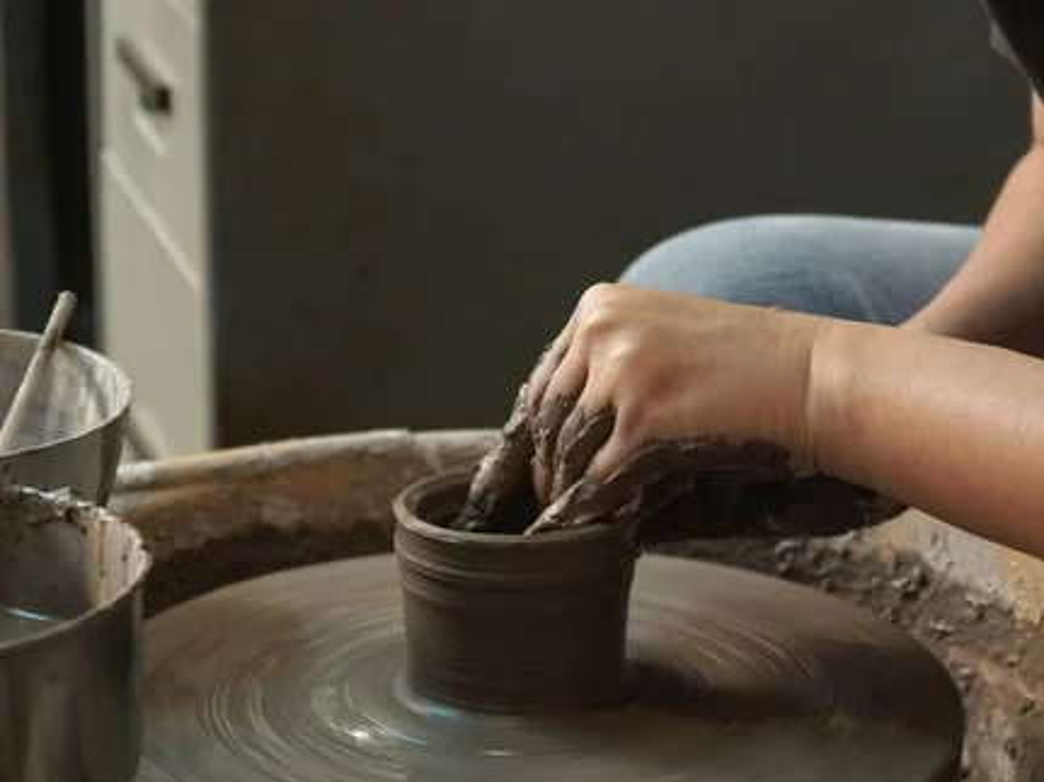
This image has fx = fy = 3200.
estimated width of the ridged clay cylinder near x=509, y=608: 0.10 meters.
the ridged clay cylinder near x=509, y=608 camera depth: 1.21 meters.
